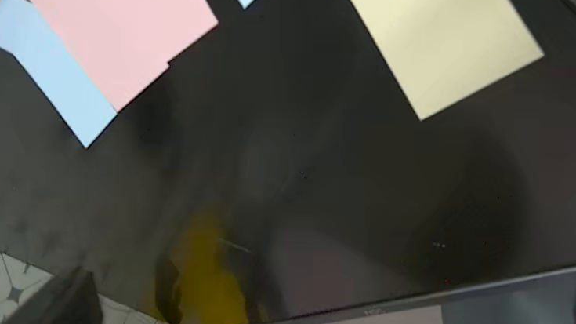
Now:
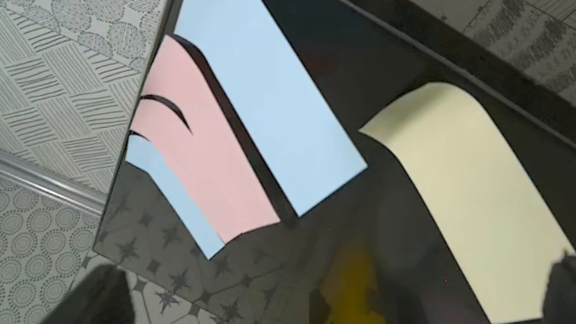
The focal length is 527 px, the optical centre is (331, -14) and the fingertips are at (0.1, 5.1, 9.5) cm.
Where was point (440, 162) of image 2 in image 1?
out of view
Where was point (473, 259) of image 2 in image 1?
[411, 59]
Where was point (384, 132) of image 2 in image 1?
out of view
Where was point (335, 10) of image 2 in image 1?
out of view
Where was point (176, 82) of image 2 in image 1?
out of view
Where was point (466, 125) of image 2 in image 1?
out of view
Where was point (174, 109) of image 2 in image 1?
out of view
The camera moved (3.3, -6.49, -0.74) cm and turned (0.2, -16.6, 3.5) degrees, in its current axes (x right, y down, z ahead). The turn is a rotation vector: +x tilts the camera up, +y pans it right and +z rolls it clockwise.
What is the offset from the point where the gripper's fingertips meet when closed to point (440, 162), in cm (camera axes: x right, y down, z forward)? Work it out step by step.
In image 1: out of view, so can't triangulate
Depth by eye ≈ 17.9 cm
Right of the camera ≈ 3.7 cm
Down from the camera ≈ 5.6 cm
Offset = (right, down, depth) - fingertips = (3.7, 5.6, 17.9) - (0.1, 5.1, 9.5) = (3.6, 0.5, 8.4) cm
Would the fingertips close on that exact spot? no
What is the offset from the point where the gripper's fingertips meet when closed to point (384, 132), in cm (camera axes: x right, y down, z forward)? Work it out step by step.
In image 1: out of view, so can't triangulate
Depth by eye ≈ 19.1 cm
Right of the camera ≈ 1.9 cm
Down from the camera ≈ 4.9 cm
Offset = (right, down, depth) - fingertips = (1.9, 4.9, 19.1) - (0.1, 5.1, 9.5) = (1.8, -0.2, 9.6) cm
Would the fingertips close on that exact spot? no
